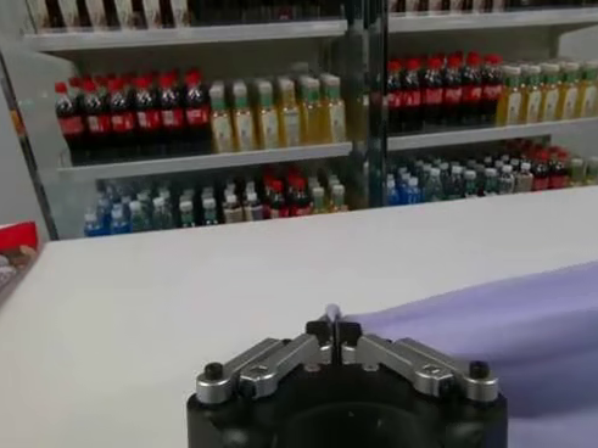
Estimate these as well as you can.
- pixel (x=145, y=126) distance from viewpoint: 122 centimeters
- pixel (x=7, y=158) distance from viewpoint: 178 centimeters
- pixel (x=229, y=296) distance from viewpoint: 37 centimeters
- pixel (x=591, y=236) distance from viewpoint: 42 centimeters
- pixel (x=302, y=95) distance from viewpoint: 129 centimeters
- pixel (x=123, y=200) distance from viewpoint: 140 centimeters
